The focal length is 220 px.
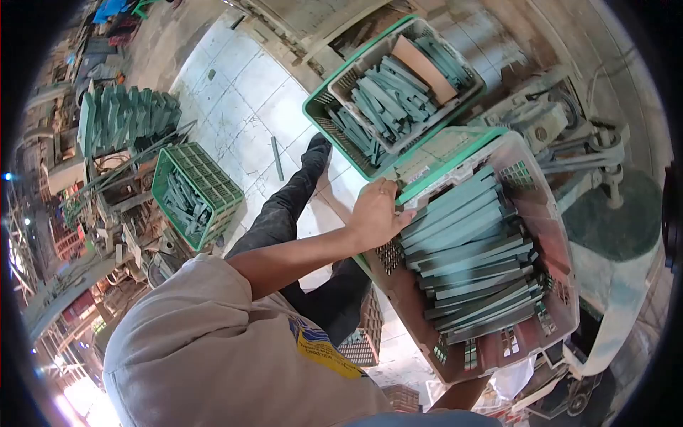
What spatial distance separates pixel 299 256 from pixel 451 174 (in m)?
0.292

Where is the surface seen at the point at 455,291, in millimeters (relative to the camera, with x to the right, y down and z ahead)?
(264, 177, 454)

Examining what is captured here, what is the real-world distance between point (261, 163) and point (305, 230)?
46.8cm

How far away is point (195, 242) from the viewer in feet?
3.777

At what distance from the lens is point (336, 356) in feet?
0.936

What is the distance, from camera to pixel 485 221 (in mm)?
412

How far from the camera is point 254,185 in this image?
1233 millimetres

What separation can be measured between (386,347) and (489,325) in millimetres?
1423

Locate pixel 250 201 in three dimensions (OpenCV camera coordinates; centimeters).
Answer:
(-58.5, -10.1, 127.2)

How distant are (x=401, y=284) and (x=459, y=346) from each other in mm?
296

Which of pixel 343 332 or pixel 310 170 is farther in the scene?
pixel 310 170

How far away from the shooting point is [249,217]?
1316 millimetres

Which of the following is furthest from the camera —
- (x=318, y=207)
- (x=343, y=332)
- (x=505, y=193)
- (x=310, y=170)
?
(x=318, y=207)

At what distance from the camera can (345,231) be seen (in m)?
0.349

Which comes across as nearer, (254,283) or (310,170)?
(254,283)

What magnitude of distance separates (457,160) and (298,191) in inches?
25.62

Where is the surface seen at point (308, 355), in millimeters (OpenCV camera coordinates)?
(-49, 184, 250)

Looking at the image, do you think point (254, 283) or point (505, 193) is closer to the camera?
point (254, 283)

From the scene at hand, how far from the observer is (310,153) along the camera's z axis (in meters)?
1.025

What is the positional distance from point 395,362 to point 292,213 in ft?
5.663

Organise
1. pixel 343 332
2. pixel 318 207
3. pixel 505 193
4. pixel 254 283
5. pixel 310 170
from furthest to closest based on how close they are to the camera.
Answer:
1. pixel 318 207
2. pixel 310 170
3. pixel 343 332
4. pixel 505 193
5. pixel 254 283

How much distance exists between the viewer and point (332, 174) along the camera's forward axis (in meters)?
1.108

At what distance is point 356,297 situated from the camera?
2.128 ft
